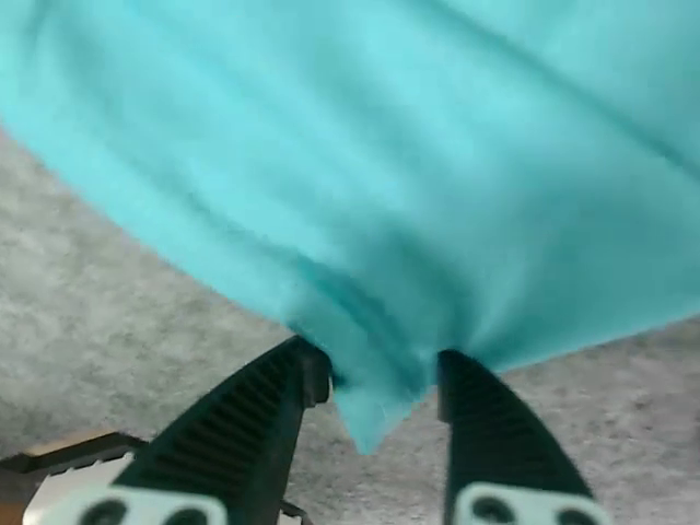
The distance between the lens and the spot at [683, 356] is 0.107 meters.
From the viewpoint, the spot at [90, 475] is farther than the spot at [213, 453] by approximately 0.082 meters.
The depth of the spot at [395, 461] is 0.146 meters.
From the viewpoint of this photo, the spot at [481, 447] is 0.087 meters away.
